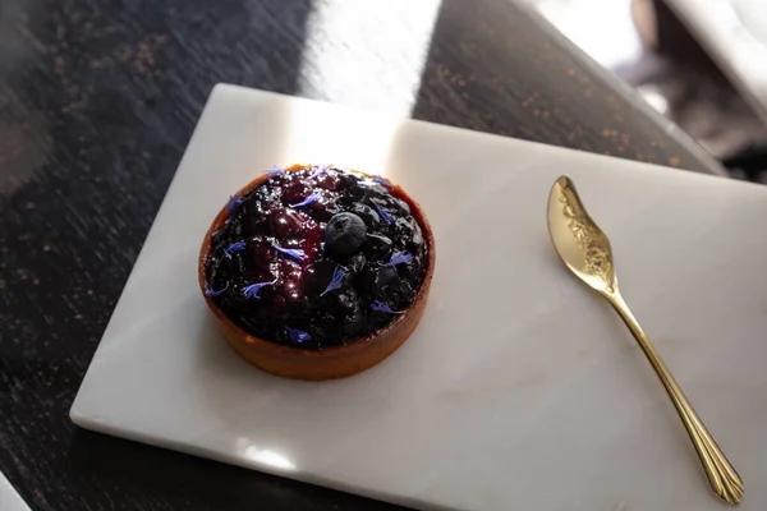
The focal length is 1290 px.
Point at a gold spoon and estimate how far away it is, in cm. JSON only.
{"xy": [602, 281], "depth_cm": 46.7}
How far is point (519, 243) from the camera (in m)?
0.482
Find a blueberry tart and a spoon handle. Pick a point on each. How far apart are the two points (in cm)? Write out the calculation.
Blueberry tart: at (316, 270), depth ≈ 43.2 cm
Spoon handle: at (688, 415), depth ≈ 43.2 cm
Difference in the image plane ≈ 13.4 cm
Depth difference = 43.2 − 43.2 = 0.0 cm
Distance = √(difference in the image plane² + depth difference²) = √(13.4² + 0.0²) = 13.4 cm
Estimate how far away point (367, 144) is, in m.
0.509
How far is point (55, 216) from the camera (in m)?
0.500
